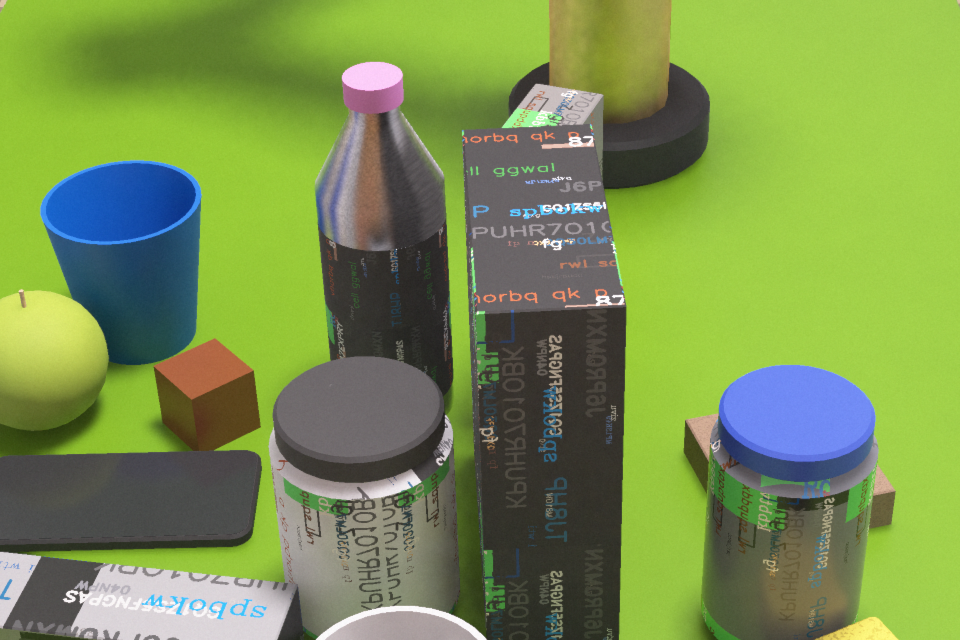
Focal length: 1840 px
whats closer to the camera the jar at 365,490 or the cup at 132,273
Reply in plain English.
Between the cup at 132,273 and the jar at 365,490, the nearer to the camera turns out to be the jar.

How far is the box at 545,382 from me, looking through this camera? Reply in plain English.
From where the picture was taken, the box at 545,382 is about 77.0 cm away.

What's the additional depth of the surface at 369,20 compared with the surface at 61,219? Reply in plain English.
Relative to the surface at 61,219, the surface at 369,20 is further back by 36.7 cm.

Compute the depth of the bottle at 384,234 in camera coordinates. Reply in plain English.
The scene depth at the bottle at 384,234 is 92.7 cm.

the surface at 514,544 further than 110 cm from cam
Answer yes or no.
no

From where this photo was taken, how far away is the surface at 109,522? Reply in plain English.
Seen from the camera, the surface at 109,522 lies at a depth of 93.9 cm.

